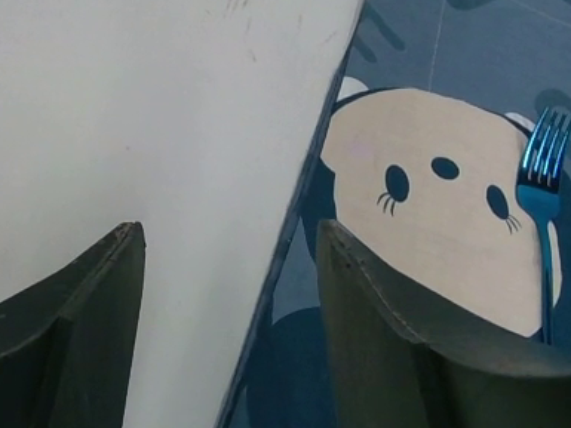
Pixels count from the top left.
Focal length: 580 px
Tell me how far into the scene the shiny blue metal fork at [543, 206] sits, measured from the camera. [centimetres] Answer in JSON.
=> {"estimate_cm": 31.7}
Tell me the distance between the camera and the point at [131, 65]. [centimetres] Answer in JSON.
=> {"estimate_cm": 28.4}
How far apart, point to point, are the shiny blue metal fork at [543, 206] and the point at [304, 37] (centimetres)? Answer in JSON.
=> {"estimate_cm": 15.5}
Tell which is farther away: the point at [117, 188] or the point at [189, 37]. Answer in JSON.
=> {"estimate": "point at [189, 37]"}
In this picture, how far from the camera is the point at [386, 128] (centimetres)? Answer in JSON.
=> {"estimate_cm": 31.0}
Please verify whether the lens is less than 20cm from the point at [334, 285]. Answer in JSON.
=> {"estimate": true}
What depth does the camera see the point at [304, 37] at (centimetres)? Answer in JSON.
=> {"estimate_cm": 32.2}
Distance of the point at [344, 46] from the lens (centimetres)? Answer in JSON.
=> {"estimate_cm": 32.8}
